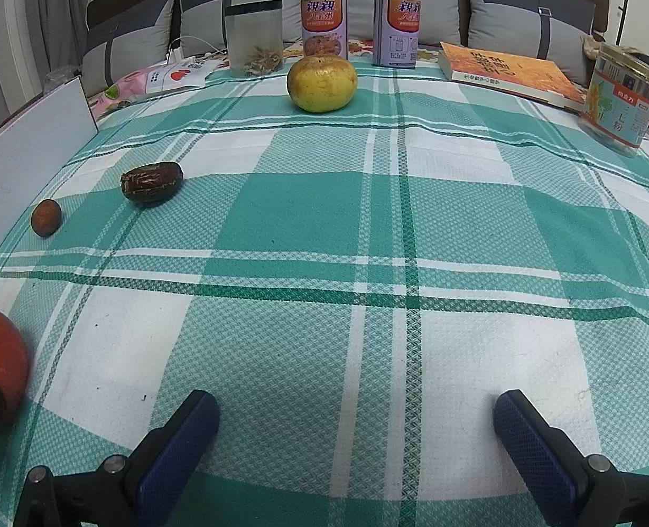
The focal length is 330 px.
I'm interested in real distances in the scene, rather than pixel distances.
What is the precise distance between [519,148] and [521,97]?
0.187 m

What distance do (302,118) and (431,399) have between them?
0.251m

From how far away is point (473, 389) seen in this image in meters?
0.102

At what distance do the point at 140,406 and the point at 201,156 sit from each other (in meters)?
0.194

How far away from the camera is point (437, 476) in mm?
83

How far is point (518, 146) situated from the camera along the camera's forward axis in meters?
0.224

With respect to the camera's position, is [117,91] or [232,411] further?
[117,91]

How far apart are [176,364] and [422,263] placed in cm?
11.6

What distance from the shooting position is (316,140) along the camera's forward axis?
0.766 feet

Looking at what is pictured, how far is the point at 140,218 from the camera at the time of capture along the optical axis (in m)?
0.191

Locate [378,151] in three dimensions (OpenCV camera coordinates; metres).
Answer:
(0.036, -0.079, 0.217)

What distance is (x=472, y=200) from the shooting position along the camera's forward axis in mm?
175

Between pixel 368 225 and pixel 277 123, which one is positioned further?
pixel 277 123

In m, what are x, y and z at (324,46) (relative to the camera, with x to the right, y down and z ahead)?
(-0.007, -0.297, 0.371)

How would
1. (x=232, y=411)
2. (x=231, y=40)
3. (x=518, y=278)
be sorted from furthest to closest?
1. (x=231, y=40)
2. (x=518, y=278)
3. (x=232, y=411)

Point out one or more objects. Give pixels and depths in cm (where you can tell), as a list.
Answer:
- clear jar (255, 37)
- yellow-green citrus (321, 83): 24.6 cm

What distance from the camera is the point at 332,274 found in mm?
144

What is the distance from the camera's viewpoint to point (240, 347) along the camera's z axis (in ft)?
0.403
